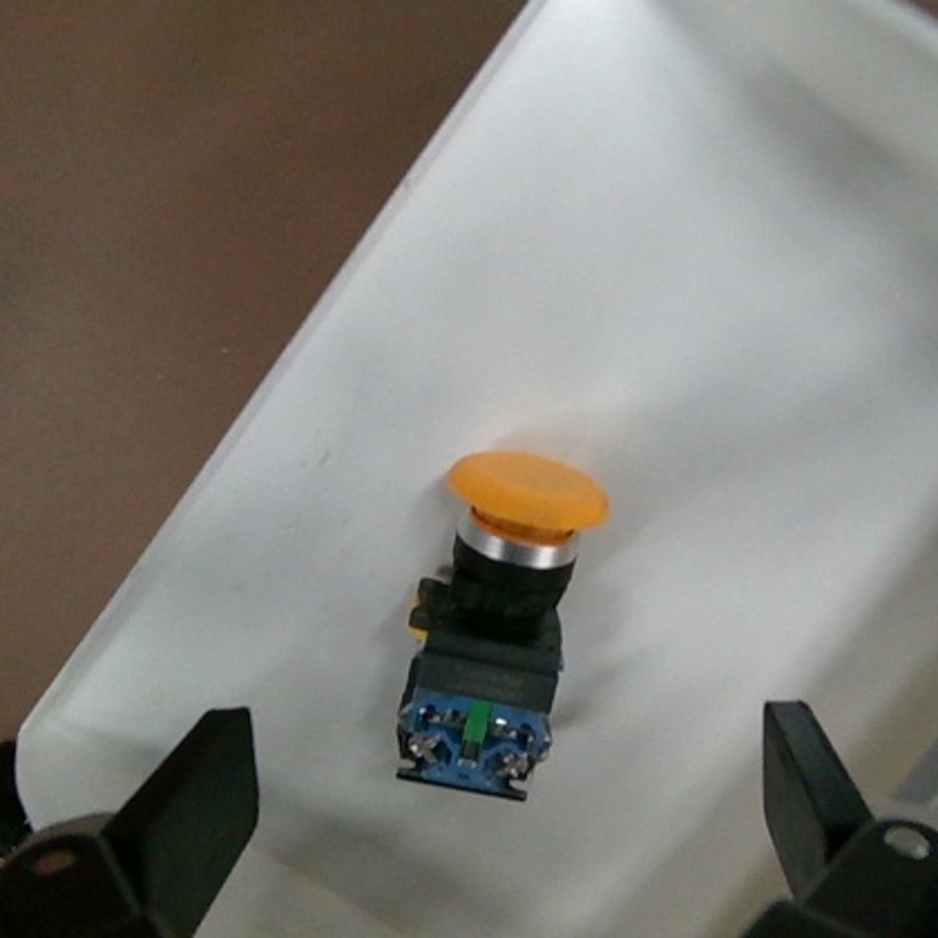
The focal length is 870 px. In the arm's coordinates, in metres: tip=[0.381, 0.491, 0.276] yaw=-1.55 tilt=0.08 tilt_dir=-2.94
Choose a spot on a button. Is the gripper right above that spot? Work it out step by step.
Button: pixel (499, 615)
Spot straight below the gripper: (517, 629)
Gap right in the image ≈ -0.004 m
Gap up in the image ≈ 0.003 m
Image right, in the arm's axes = (cos(yaw), sin(yaw)) = (cos(-1.55), sin(-1.55)) = (0.021, -1.000)
Image up, in the arm's axes = (-sin(yaw), cos(yaw)) = (1.000, 0.021)
Move = gap right × image right + gap up × image up = -0.004 × (0.021, -1.000) + 0.003 × (1.000, 0.021) = (0.003, 0.004) m
New position = tip + move = (0.381, 0.491) + (0.003, 0.004) = (0.384, 0.495) m
Distance to move = √(0.003² + 0.004²) = 0.005 m
Lined up (within 0.02 m)? 0.005 < 0.02, so yes
